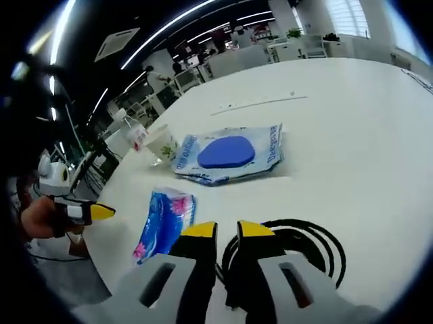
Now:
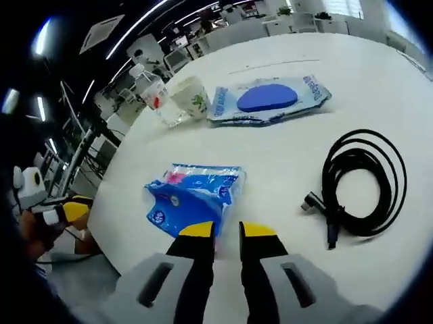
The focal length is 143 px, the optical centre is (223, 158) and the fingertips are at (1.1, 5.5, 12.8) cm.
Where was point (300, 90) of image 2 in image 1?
[260, 145]
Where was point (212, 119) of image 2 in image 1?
[174, 171]
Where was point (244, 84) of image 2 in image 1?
[212, 133]
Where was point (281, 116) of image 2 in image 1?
[226, 179]
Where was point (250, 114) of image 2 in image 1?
[204, 171]
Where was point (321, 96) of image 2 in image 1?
[274, 158]
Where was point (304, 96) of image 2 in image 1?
[261, 154]
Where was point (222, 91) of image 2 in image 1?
[190, 141]
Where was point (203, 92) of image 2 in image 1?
[171, 143]
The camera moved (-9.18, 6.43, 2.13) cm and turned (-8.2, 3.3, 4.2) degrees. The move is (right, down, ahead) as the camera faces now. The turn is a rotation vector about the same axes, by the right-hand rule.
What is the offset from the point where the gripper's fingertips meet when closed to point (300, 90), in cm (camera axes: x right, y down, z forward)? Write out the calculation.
Match in image 1: (260, 145)
Lens distortion: too large to triangulate
Depth by eye ≈ 20.7 cm
Right of the camera ≈ 13.9 cm
Down from the camera ≈ -12.2 cm
From the fingertips = (right, down, depth) - fingertips = (13.9, -12.2, 20.7) - (1.1, 5.5, 12.8) = (12.8, -17.7, 7.9) cm
Is that point where the fingertips would close? no
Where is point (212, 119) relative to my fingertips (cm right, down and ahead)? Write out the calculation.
Match in image 1: (174, 171)
Lens distortion: small
Corrected for the turn = (174, 171) rotated by (8.2, -3.3, -4.2) degrees = (165, 154)
Shift in x = 165 - 212 = -47 px
Pixels from centre = 165 - 223 = -58 px
Depth = (focal length × move right - pixels from centre × move ahead) / shift = (143 × (-9.18) - (-58) × 2.13) / (-47) = (-1312.74 - (-123.54)) / (-47) = -1189.2 / (-47) = 25.3 cm
Right of the camera = (x - centre x) × depth / focal length = (212 - 223) × 25.3 / 143 = -1.9 cm
Down from the camera = (y - centre y) × depth / focal length = (119 - 158) × 25.3 / 143 = -6.9 cm
From the fingertips = (right, down, depth) - fingertips = (-1.9, -6.9, 25.3) - (1.1, 5.5, 12.8) = (-3.0, -12.4, 12.5) cm
Is that point where the fingertips would close? no
